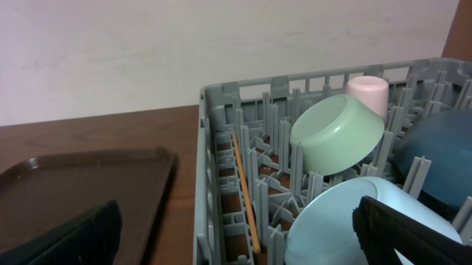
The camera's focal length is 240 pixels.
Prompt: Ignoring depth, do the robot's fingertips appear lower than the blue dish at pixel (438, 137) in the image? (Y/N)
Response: Y

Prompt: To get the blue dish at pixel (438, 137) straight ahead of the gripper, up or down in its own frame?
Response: Down

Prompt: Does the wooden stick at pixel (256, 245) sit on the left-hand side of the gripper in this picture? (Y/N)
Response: N

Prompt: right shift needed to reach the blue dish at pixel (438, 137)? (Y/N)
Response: Y

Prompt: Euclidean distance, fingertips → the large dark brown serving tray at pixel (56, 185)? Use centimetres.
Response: ~43.9 cm

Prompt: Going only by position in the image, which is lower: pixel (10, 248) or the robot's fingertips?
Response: Pixel (10, 248)

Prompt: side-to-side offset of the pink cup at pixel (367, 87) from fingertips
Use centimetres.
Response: Right 19.6 cm

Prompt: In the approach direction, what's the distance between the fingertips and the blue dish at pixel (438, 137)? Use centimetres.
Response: ~15.3 cm

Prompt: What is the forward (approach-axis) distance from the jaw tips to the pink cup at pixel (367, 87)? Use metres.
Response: ~0.276 m

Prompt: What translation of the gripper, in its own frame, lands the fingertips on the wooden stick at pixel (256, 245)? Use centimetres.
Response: Right 2.3 cm, down 14.2 cm, forward 10.7 cm

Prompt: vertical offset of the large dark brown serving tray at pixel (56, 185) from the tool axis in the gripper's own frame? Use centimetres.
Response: Down 18.1 cm

